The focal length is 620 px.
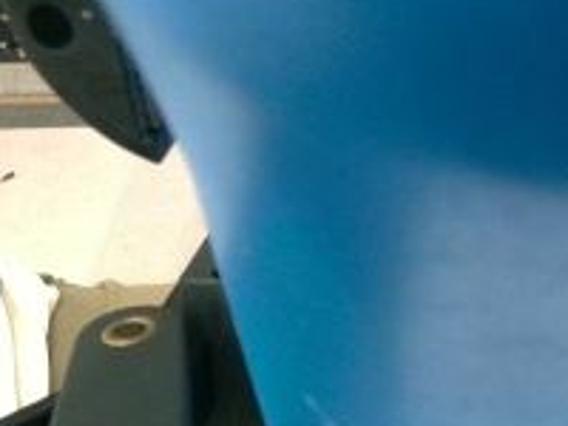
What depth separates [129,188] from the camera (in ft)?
4.144

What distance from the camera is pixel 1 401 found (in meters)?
0.398

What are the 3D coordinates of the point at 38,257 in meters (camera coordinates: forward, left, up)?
(1.201, 0.433, -0.077)

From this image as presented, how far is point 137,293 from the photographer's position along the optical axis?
18.68 inches

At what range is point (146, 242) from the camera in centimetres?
116.9

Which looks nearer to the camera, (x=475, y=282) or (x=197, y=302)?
(x=475, y=282)

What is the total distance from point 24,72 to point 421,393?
1.644 metres

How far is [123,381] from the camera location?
0.241 feet

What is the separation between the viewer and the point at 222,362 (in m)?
0.088

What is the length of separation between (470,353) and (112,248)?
116.8 centimetres

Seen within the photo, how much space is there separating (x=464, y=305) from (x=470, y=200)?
0.034ft

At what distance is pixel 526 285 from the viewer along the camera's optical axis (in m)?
0.046

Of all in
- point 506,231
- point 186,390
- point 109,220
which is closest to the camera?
point 506,231

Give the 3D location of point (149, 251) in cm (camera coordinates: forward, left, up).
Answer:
(115.5, 23.2, -6.6)

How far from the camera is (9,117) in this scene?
4.797 feet

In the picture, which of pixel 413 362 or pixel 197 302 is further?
pixel 197 302

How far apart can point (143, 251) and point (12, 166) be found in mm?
407

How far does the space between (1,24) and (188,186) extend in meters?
0.712

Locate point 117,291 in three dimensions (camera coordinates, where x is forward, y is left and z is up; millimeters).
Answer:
(482, 119, -57)

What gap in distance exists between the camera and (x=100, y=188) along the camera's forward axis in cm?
127.9

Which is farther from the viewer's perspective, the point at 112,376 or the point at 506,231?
the point at 112,376

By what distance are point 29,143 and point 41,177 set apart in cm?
11.5

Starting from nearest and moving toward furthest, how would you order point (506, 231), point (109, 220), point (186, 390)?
point (506, 231) < point (186, 390) < point (109, 220)
